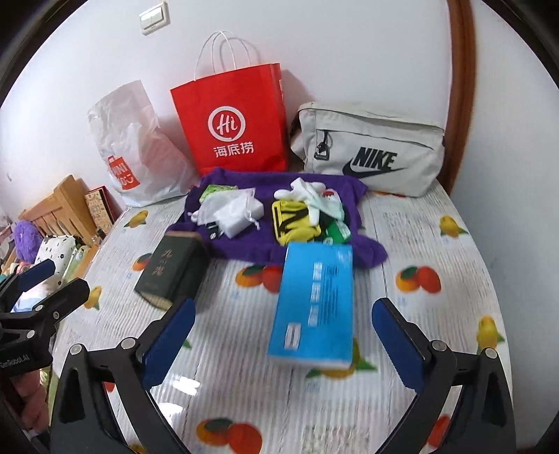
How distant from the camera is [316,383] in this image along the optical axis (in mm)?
210

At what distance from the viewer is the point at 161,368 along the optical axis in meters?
0.066

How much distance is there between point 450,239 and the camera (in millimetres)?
328

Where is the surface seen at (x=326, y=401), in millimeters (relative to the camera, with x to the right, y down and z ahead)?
(49, 189, 192)

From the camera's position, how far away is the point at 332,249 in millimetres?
272

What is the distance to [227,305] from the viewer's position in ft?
0.977

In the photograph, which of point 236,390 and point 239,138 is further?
point 239,138

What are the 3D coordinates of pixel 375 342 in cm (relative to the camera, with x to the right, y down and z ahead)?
(11.7, 13.5, 23.4)

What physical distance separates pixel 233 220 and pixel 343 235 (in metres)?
0.182

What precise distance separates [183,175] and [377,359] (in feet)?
1.824

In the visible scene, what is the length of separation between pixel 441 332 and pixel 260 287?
0.919 ft

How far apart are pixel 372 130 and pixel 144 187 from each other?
535 millimetres

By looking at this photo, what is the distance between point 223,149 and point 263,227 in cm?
22.1

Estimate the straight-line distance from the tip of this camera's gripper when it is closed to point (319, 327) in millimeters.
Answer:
101

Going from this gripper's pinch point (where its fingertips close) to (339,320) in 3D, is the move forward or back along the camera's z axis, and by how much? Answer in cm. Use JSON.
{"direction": "forward", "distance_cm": 7.9}

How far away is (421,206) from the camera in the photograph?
15.69 inches

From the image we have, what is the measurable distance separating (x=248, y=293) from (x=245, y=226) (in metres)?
0.125

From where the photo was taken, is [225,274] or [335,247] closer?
[335,247]

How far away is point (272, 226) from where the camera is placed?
38.7cm

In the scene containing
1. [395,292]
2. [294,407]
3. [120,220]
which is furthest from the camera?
[120,220]

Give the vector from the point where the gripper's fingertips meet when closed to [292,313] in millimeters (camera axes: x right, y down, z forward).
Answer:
(8, 45, 92)

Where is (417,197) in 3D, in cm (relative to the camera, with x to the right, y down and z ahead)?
(30.7, -9.2, 42.1)

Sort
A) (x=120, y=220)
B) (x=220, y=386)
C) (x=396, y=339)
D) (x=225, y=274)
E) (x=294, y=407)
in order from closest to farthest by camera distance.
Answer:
(x=396, y=339), (x=294, y=407), (x=220, y=386), (x=225, y=274), (x=120, y=220)

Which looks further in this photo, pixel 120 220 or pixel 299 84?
pixel 120 220

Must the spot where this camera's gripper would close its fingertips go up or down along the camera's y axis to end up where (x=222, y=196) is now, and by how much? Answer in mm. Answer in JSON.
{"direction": "up", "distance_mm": 115}

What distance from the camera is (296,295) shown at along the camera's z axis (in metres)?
0.236

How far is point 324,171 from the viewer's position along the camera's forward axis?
442 mm
